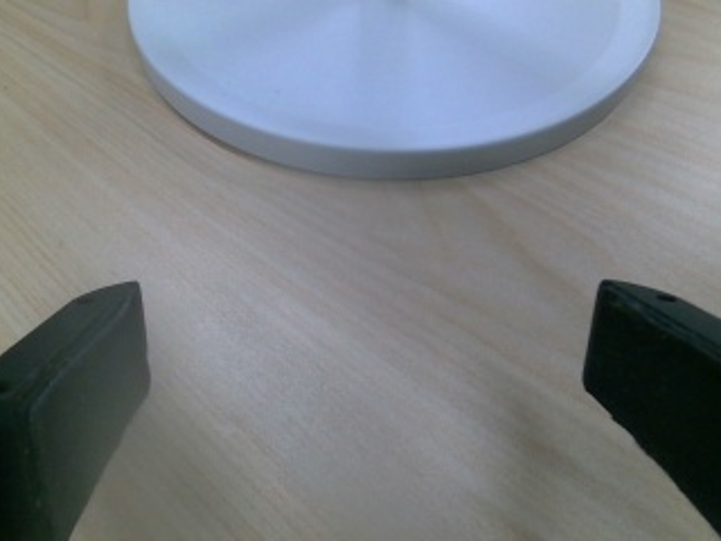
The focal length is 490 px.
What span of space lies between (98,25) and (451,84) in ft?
0.486

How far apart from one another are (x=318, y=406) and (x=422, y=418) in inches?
0.97

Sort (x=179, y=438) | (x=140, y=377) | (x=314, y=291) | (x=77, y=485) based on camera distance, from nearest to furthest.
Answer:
1. (x=77, y=485)
2. (x=140, y=377)
3. (x=179, y=438)
4. (x=314, y=291)

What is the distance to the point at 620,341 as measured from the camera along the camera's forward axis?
8.7cm

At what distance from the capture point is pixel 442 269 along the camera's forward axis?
0.139 metres

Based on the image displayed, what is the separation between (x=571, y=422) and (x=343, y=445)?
5.3 centimetres

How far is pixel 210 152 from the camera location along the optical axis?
159mm

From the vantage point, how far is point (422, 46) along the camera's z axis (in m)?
0.176

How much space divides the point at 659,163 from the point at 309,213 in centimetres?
11.2

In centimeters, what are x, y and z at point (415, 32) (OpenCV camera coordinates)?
(2.0, -8.7, 18.0)

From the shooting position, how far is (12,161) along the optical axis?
0.155 meters

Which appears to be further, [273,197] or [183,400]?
[273,197]

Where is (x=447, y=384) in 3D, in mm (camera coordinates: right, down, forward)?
(21, 28, 122)

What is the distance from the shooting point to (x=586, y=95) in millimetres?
162

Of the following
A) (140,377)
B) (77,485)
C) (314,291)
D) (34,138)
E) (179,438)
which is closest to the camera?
(77,485)

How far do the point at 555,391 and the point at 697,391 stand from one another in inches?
2.00

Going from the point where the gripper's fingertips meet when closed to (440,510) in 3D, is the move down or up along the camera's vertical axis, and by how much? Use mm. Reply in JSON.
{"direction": "down", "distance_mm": 45}

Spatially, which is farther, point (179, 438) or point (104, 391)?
point (179, 438)

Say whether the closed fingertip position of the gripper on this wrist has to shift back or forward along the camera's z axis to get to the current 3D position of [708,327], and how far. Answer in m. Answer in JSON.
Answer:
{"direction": "back", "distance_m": 0.038}

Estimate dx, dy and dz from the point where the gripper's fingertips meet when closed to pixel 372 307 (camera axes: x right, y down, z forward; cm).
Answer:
(0.3, 0.3, 1.9)

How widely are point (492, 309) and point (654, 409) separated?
54 mm

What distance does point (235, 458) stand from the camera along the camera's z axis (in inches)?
4.34

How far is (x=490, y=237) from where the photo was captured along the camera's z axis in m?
0.145

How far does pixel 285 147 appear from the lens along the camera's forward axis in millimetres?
151

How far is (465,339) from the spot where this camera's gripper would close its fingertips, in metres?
0.033

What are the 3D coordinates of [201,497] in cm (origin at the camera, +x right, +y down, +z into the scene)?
(-3.5, 5.0, 10.6)
